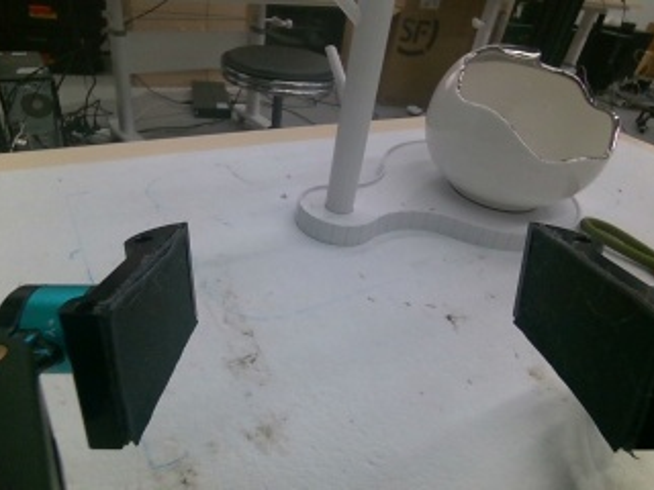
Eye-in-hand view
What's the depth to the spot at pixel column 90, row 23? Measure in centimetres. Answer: about 210.0 centimetres
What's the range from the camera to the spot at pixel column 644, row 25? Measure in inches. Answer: about 128.1 inches
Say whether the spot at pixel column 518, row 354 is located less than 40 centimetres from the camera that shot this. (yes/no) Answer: yes
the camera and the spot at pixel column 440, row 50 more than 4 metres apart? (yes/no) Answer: no
